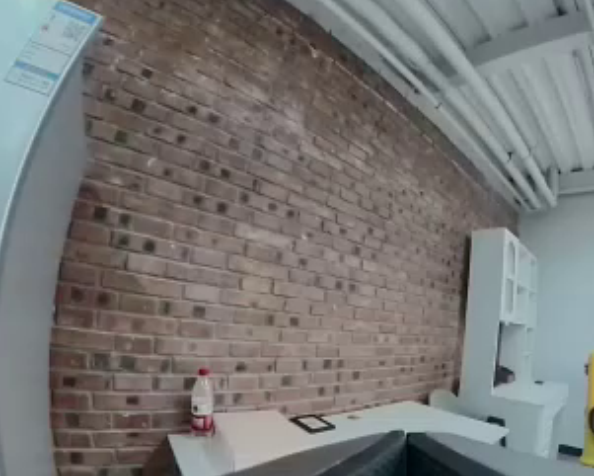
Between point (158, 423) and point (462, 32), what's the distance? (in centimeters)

My estimate is 250.3cm.

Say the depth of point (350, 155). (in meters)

It's 1.466m away.

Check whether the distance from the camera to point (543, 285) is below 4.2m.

yes

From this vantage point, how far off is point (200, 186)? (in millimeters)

Point (200, 186) sits about 1077mm away.

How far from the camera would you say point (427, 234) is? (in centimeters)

Maybe 174.7cm.

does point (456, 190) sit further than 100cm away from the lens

yes

